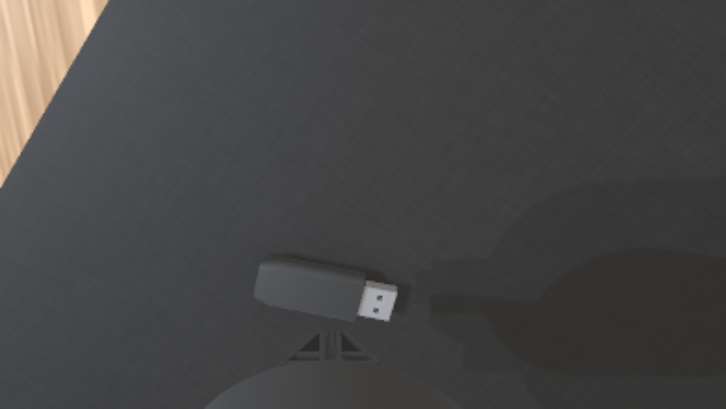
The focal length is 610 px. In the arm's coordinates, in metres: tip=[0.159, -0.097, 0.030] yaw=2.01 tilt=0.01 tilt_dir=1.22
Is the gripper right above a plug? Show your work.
Plug: pixel (322, 289)
Going straight down, the gripper lands at: (329, 299)
Gap right in the image ≈ -0.002 m
Gap up in the image ≈ 0.004 m
Image right, in the arm's axes = (cos(yaw), sin(yaw)) = (cos(2.01), sin(2.01)) = (-0.425, 0.905)
Image up, in the arm's axes = (-sin(yaw), cos(yaw)) = (-0.905, -0.425)
Move = gap right × image right + gap up × image up = -0.002 × (-0.425, 0.905) + 0.004 × (-0.905, -0.425) = (-0.003, -0.004) m
Goal = tip + move = (0.159, -0.097) + (-0.003, -0.004) = (0.156, -0.101) m
Length of the move = √((-0.003)² + (-0.004)²) = 0.005 m
Lined up (within 0.02 m)? 0.005 < 0.02, so yes
